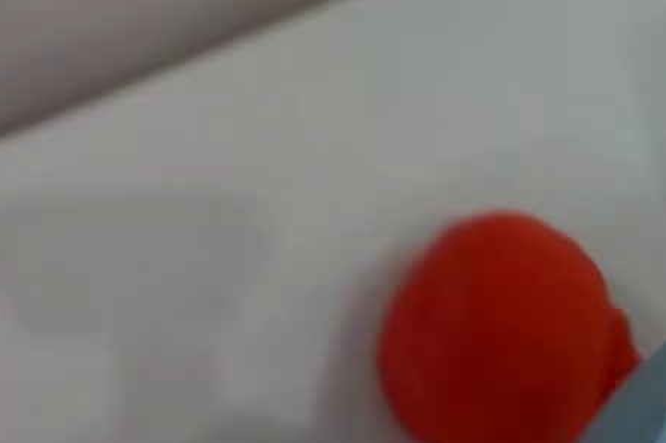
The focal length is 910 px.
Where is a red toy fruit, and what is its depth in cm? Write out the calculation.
Pixel: (505, 348)
Edges: (425, 441), (579, 247)
Span in the image = sqrt((579 - 425)^2 + (441 - 247)^2) = 248 px
True span ≈ 8.0 cm
Depth = focal length * true span / span in the image = 910 * 8.0 / 248 = 29.4 cm
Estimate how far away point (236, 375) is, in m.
0.316
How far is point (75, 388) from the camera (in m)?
0.307
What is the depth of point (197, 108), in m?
0.366
